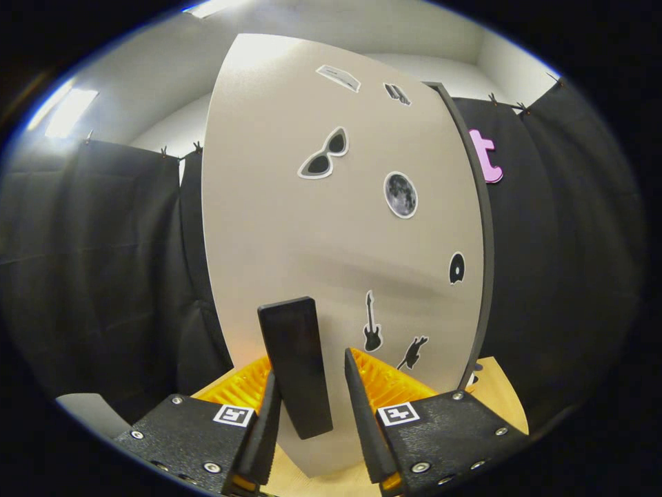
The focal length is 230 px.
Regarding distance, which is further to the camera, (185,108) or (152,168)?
(185,108)

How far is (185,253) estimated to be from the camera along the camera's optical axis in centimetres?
94.8

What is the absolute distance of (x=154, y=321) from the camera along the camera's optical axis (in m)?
0.702

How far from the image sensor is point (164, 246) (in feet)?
2.787

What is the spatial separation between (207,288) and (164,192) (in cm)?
61.1

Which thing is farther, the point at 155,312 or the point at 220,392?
the point at 155,312

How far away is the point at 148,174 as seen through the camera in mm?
797

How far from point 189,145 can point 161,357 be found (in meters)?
1.251

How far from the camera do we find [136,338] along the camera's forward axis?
586mm

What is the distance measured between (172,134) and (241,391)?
5.379 ft

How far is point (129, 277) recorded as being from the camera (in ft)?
2.128

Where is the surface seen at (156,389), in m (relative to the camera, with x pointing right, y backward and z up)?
(-0.745, -0.556, -0.697)

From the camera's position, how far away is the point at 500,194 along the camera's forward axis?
2.200ft

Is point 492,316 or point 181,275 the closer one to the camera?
point 492,316

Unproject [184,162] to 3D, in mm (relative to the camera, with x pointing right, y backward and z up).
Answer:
(-803, -982, 565)

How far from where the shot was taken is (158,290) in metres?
0.764

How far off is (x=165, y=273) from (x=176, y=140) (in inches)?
36.79
